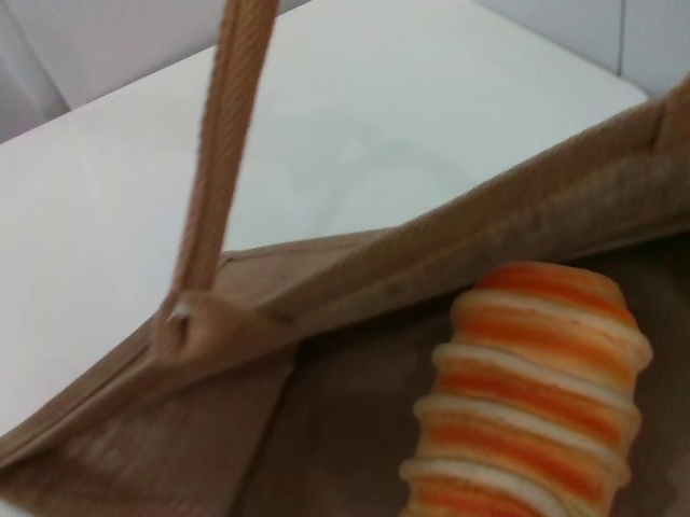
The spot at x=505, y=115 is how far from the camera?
approximately 50.0 centimetres
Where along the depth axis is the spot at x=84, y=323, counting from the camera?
approximately 44.6 centimetres
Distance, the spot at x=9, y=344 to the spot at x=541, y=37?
approximately 48.3 centimetres
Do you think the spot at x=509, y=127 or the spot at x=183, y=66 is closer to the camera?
the spot at x=509, y=127
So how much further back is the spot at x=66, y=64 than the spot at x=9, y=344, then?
approximately 23.0 centimetres
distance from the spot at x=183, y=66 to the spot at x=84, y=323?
approximately 36.2 centimetres
